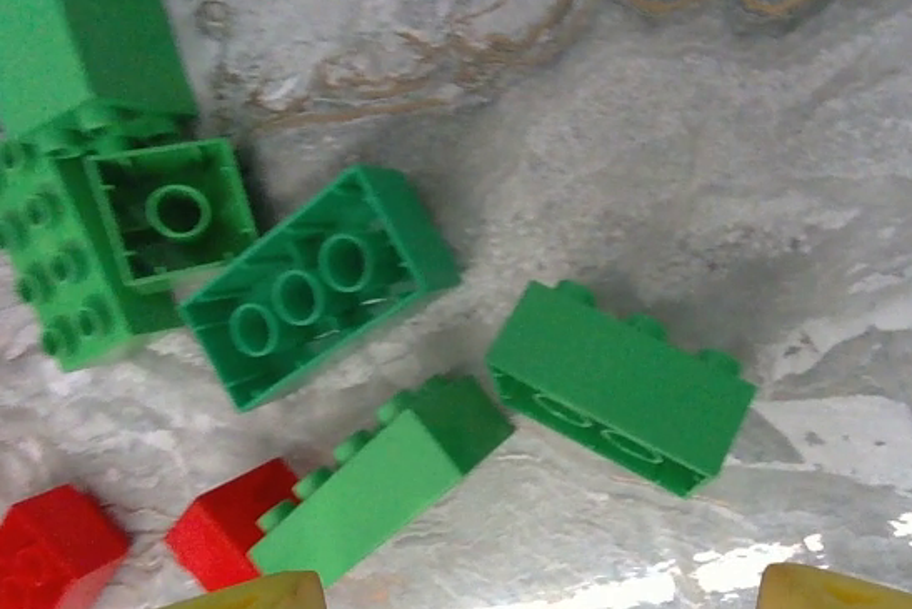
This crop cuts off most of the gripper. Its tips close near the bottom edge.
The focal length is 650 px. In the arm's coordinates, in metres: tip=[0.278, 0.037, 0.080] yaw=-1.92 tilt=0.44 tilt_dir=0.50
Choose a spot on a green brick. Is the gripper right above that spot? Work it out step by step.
Green brick: at (175, 211)
Spot straight below the gripper: (621, 478)
Error right in the picture ≈ -0.114 m
Error up in the picture ≈ 0.062 m
Picture right, in the arm's axes = (cos(yaw), sin(yaw)) = (cos(-1.92), sin(-1.92)) = (-0.342, -0.940)
Picture up, in the arm's axes = (-sin(yaw), cos(yaw)) = (0.940, -0.342)
Move = error right * picture right + error up * picture up = -0.114 * (-0.342, -0.940) + 0.062 * (0.940, -0.342) = (0.097, 0.086) m
Goal = tip + move = (0.278, 0.037) + (0.097, 0.086) = (0.375, 0.123) m
Distance to move = sqrt(0.097^2 + 0.086^2) = 0.130 m
Lined up (within 0.02 m)? 0.130 >= 0.02, so no
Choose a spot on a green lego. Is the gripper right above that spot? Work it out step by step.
Green lego: at (606, 381)
Spot straight below the gripper: (621, 478)
Error right in the picture ≈ 0.002 m
Error up in the picture ≈ 0.025 m
Picture right, in the arm's axes = (cos(yaw), sin(yaw)) = (cos(-1.92), sin(-1.92)) = (-0.342, -0.940)
Picture up, in the arm's axes = (-sin(yaw), cos(yaw)) = (0.940, -0.342)
Move = error right * picture right + error up * picture up = 0.002 * (-0.342, -0.940) + 0.025 * (0.940, -0.342) = (0.023, -0.010) m
Goal = tip + move = (0.278, 0.037) + (0.023, -0.010) = (0.301, 0.027) m
Distance to move = sqrt(0.023^2 + (-0.010)^2) = 0.025 m
Lined up (within 0.02 m)? 0.025 >= 0.02, so no
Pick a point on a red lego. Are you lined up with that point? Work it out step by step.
Red lego: at (212, 536)
Spot straight below the gripper: (621, 478)
Error right in the picture ≈ -0.099 m
Error up in the picture ≈ -0.019 m
Picture right, in the arm's axes = (cos(yaw), sin(yaw)) = (cos(-1.92), sin(-1.92)) = (-0.342, -0.940)
Picture up, in the arm's axes = (-sin(yaw), cos(yaw)) = (0.940, -0.342)
Move = error right * picture right + error up * picture up = -0.099 * (-0.342, -0.940) + (-0.019) * (0.940, -0.342) = (0.016, 0.100) m
Goal = tip + move = (0.278, 0.037) + (0.016, 0.100) = (0.294, 0.137) m
Distance to move = sqrt(0.016^2 + 0.100^2) = 0.101 m
Lined up (within 0.02 m)? 0.101 >= 0.02, so no
